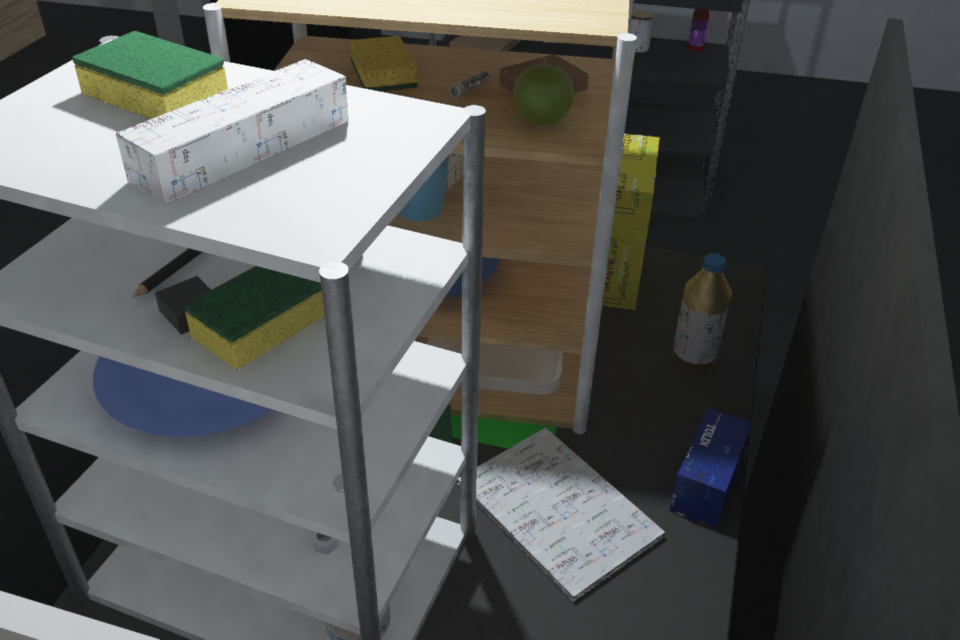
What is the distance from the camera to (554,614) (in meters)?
1.07

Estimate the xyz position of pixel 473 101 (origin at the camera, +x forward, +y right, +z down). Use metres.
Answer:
(1.132, -0.008, -0.267)

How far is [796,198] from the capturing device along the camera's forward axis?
307.7 cm

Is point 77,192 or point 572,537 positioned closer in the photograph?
point 77,192

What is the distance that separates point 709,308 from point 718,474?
274mm

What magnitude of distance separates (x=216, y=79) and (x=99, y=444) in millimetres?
355

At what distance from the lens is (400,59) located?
3.799ft

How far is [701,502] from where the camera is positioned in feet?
3.79

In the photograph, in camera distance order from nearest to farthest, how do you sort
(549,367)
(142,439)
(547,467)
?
(142,439)
(547,467)
(549,367)

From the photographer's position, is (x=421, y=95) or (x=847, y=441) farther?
(x=421, y=95)

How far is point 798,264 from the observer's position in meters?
2.78

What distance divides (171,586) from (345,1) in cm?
69.0

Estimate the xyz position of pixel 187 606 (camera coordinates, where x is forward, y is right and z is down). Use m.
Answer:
(1.053, -0.332, 0.325)

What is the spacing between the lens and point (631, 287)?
1.48 metres

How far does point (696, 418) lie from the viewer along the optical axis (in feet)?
4.33

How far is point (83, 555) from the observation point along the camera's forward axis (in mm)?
1448
